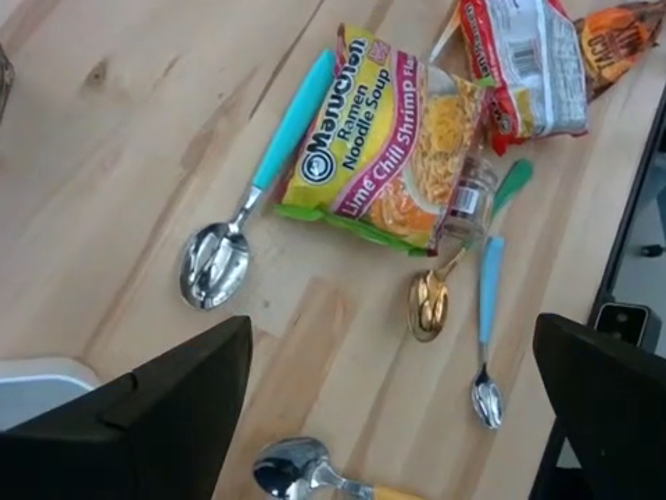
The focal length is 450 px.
<question>Report the depth value at the spot at <656, 192>.</question>
<answer>1670 mm</answer>
<question>Report the depth value at the spot at <340, 267>.</question>
<answer>319 mm</answer>
<question>Report the depth value at the spot at <557, 247>.</question>
<answer>409 mm</answer>
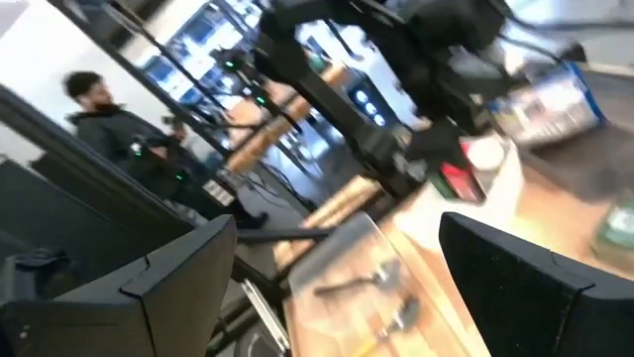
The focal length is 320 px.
<question>Report the depth value at the spot at <238, 138>.</question>
<answer>1818 mm</answer>
<question>Report the depth value at the spot at <33, 44>.</question>
<answer>3109 mm</answer>
<question>Report the depth value at the spot at <43, 63>.</question>
<answer>3165 mm</answer>
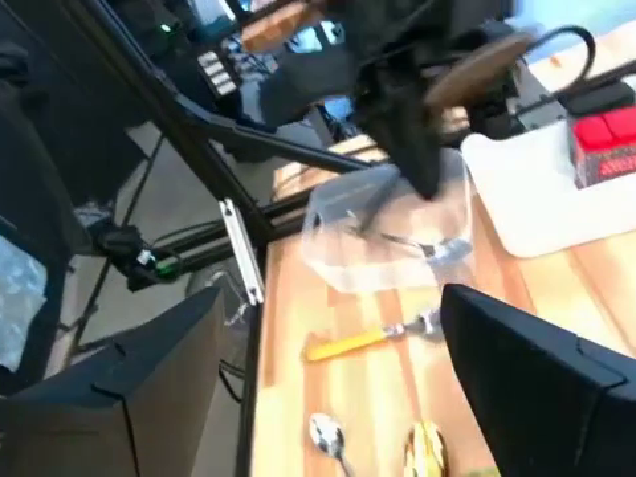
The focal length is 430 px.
<question>Report the depth value at the spot at <39, 24>.</question>
<answer>2852 mm</answer>
<question>Report the depth value at the spot at <125, 89>.</question>
<answer>491 mm</answer>
<question>Report the depth value at the spot at <27, 269>.</question>
<answer>2355 mm</answer>
